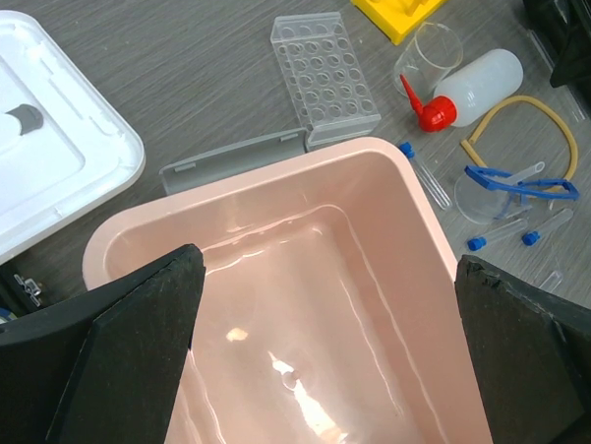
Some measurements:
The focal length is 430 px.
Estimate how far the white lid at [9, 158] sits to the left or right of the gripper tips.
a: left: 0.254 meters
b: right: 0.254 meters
a
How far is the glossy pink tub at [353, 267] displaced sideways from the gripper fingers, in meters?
right: 0.019 meters
